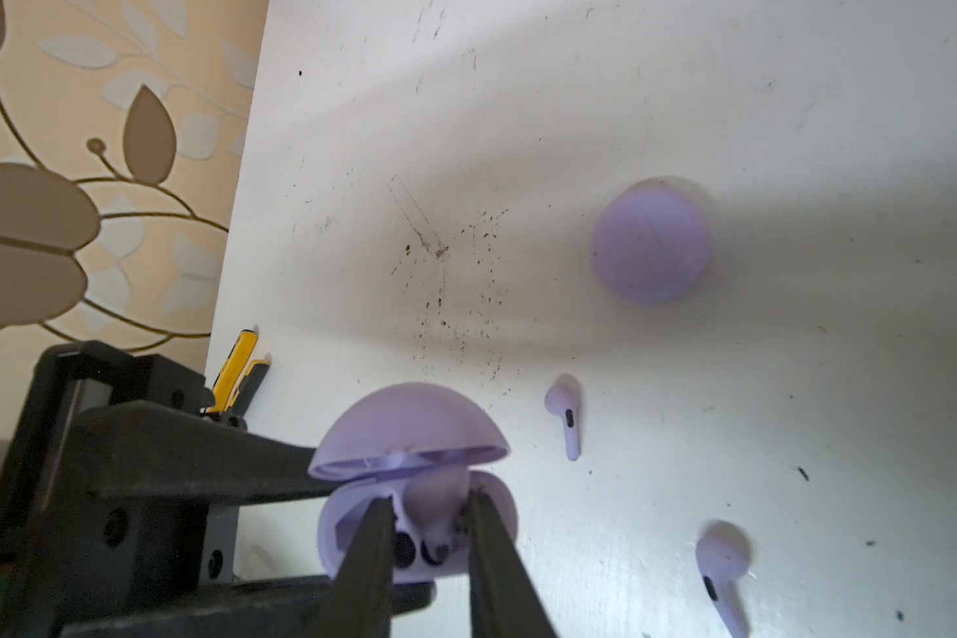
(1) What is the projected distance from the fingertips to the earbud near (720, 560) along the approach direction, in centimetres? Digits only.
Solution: 3.7
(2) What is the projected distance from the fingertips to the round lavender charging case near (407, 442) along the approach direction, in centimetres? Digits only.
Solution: 1.0
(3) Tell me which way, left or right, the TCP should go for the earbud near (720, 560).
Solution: right
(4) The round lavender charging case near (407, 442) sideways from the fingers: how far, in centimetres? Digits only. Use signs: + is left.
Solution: 0.4
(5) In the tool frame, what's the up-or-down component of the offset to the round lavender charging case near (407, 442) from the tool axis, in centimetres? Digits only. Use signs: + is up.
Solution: 1.1
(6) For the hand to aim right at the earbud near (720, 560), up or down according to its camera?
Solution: down
